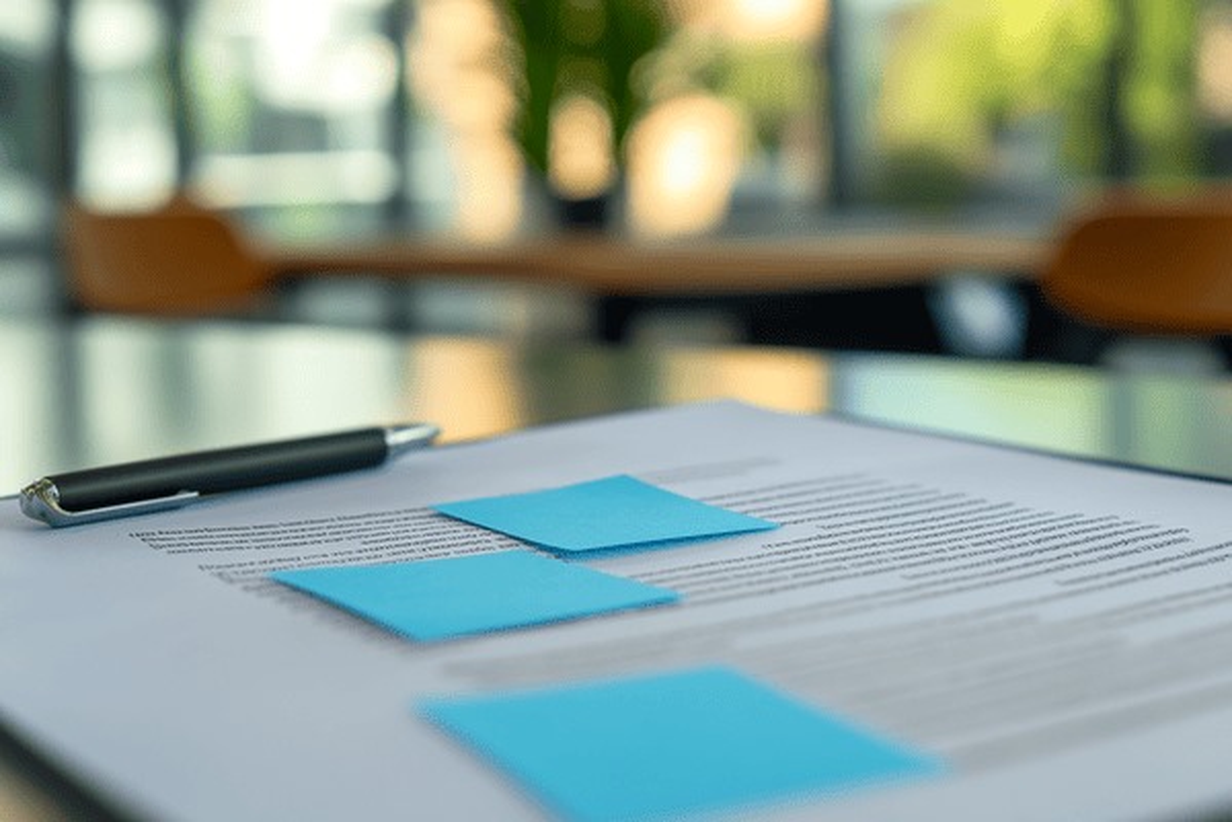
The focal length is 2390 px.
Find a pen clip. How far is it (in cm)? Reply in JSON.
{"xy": [60, 518], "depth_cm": 65.9}
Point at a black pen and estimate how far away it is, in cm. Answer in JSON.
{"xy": [212, 473], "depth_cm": 69.7}
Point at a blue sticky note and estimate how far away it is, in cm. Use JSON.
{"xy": [473, 592], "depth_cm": 58.6}
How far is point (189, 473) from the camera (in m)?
0.692
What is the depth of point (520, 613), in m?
0.569
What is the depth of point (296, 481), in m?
0.728
